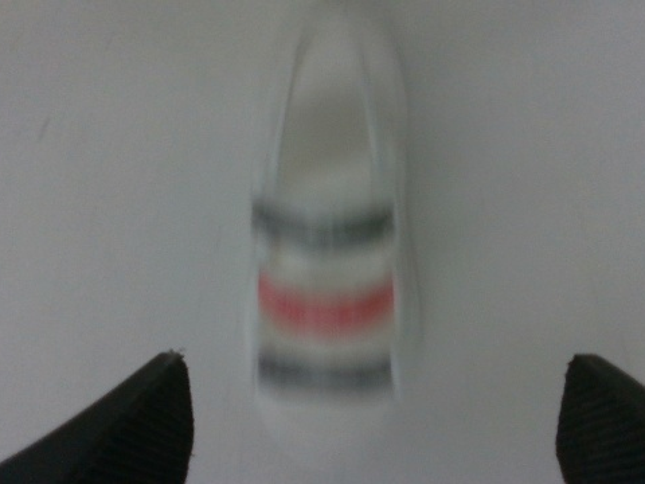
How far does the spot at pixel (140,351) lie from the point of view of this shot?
Close to 0.208 meters.
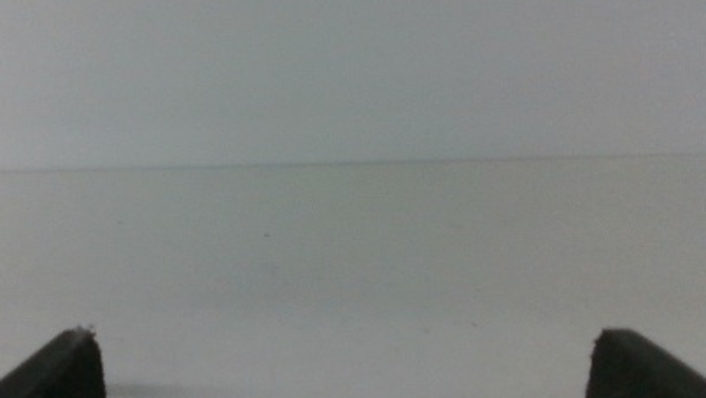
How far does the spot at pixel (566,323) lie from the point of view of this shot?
Close to 0.458 meters.
